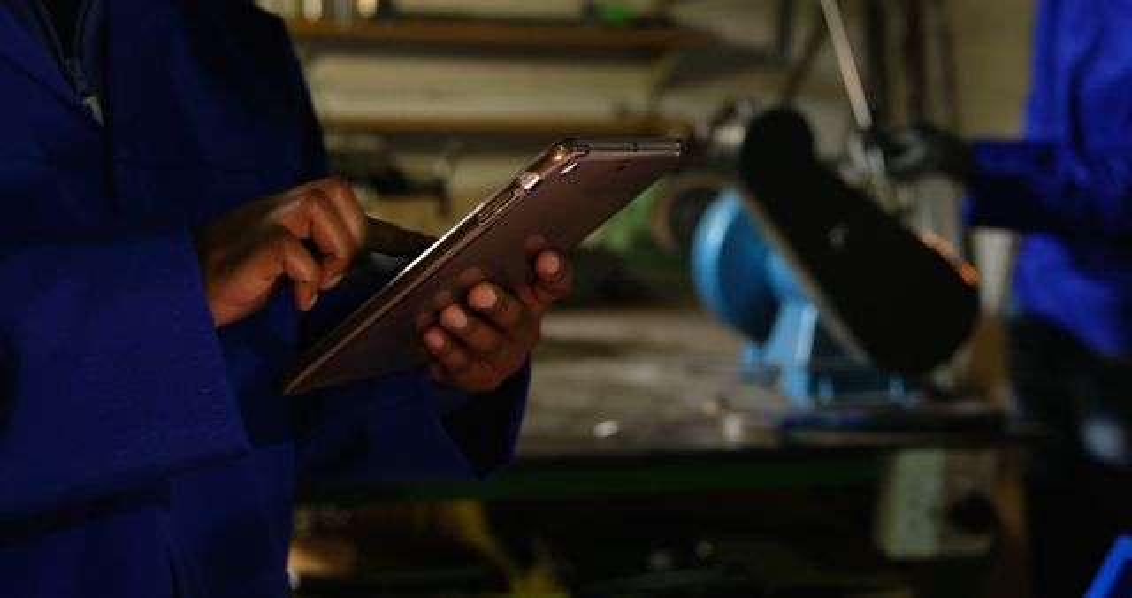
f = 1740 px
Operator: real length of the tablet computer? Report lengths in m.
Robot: ~0.28 m.
